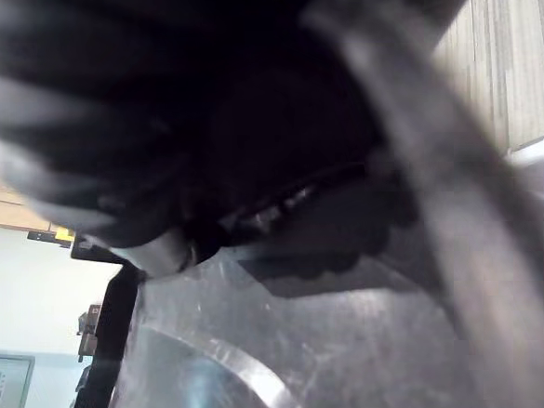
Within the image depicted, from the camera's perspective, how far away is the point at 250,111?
69 mm

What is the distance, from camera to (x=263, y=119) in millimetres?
71

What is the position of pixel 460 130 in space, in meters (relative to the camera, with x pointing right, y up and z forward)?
(0.050, 0.019, 0.081)

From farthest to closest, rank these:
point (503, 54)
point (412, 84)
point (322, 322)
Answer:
point (503, 54) > point (322, 322) > point (412, 84)

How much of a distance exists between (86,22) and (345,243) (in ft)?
0.254

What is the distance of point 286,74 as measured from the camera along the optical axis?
6.4 centimetres

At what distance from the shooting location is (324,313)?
0.339ft

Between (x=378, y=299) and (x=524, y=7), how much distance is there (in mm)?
1172

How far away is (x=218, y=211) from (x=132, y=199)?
28 millimetres

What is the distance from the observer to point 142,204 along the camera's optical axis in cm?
7.2

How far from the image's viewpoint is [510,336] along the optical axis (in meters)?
0.095

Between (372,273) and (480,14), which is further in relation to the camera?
(480,14)

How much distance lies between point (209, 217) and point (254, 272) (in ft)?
0.117

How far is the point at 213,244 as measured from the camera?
0.357ft

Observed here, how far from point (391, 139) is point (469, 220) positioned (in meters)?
0.029

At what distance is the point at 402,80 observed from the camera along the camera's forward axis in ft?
0.232

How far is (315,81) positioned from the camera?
67 millimetres

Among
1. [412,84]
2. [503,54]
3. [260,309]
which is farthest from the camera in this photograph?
[503,54]

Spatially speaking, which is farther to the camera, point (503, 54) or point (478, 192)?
point (503, 54)

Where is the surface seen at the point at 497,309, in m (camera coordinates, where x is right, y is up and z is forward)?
(0.056, -0.026, 0.074)

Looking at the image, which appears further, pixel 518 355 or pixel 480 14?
pixel 480 14

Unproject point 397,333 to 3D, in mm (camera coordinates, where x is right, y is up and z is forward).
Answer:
(38, -39, 87)

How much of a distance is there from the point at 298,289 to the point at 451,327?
46mm
